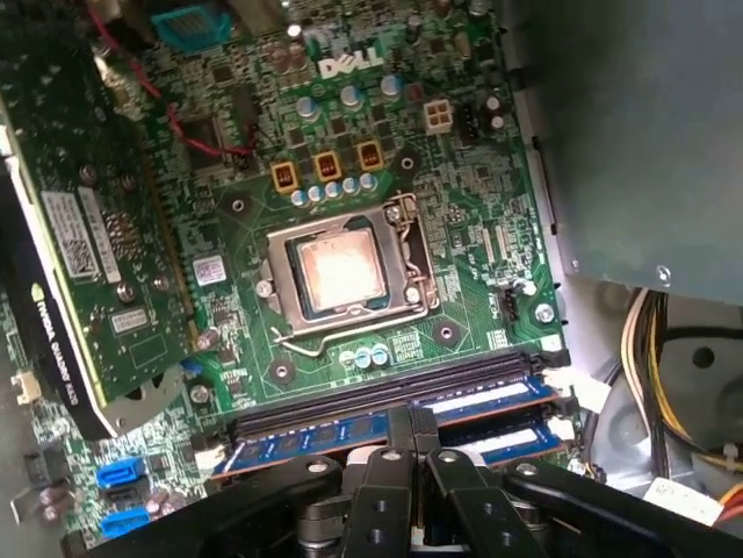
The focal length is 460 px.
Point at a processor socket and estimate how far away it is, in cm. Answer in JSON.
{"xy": [352, 273], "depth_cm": 19.6}
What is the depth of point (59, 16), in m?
0.162
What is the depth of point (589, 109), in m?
0.153
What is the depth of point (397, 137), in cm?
19.5
